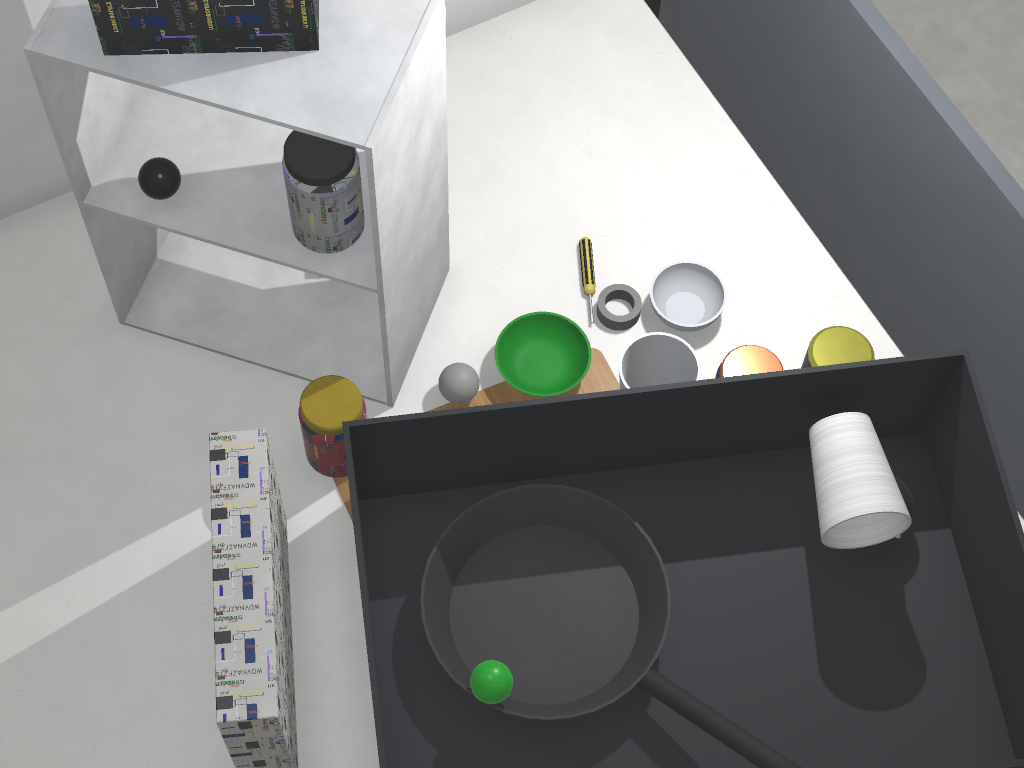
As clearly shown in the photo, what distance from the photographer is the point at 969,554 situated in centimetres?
172.2

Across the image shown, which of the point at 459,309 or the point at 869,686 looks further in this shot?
the point at 459,309

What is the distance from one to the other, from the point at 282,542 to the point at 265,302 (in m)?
0.314

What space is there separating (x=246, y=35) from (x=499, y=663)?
0.608 m

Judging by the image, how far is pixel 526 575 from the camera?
1.731 meters

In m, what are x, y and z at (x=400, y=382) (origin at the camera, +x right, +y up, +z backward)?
(-0.116, 0.002, -1.824)

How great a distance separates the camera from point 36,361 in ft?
6.041

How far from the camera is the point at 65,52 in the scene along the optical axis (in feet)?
4.787

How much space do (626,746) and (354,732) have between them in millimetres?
258

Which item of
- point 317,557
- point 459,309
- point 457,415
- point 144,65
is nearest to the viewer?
point 144,65

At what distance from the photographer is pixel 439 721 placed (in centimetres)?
166.3

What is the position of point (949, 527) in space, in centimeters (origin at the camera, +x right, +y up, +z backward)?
(44.2, -14.5, -177.0)

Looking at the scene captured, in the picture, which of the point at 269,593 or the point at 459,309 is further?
the point at 459,309

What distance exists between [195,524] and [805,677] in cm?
62.1

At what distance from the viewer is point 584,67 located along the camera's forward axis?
203.9 cm

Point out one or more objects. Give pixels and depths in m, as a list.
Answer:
- jar (323, 192): 1.544 m
- bowl (543, 354): 1.852 m

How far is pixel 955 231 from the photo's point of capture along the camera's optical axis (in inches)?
72.13

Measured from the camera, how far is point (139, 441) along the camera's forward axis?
1.800 m
